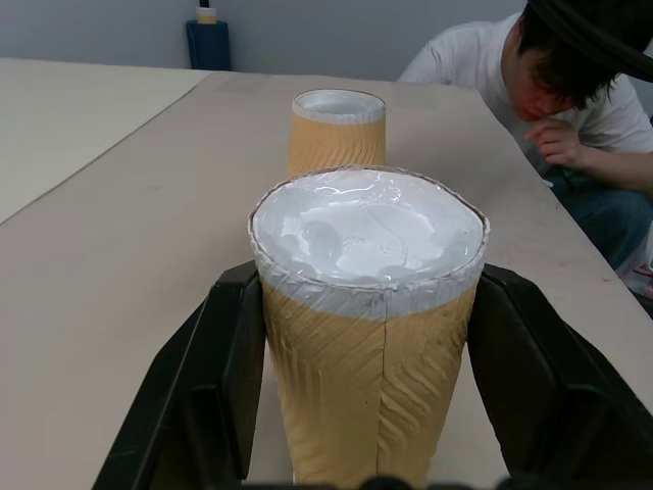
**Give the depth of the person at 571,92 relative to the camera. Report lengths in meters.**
It's 0.685 m away.

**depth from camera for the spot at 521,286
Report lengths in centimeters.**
It's about 8.0 cm away.

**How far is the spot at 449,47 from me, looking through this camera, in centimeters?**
That's 86.3 cm.

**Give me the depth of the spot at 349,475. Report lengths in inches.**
3.5 in, roughly.

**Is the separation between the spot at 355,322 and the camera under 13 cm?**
Yes

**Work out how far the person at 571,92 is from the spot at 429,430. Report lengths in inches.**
Looks like 30.7 in.

